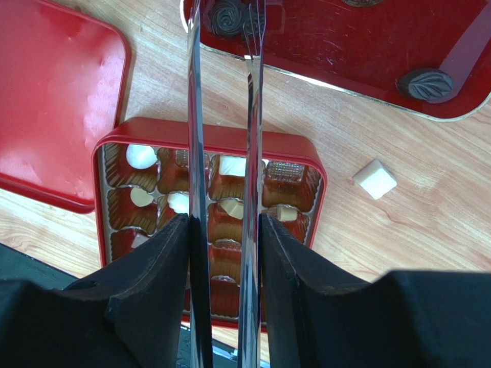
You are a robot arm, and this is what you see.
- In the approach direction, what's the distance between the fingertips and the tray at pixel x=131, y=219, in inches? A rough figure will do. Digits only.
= 3
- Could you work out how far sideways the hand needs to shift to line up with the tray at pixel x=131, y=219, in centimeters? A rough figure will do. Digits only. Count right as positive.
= -9
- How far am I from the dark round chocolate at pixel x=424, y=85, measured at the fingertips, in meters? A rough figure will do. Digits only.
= 0.20
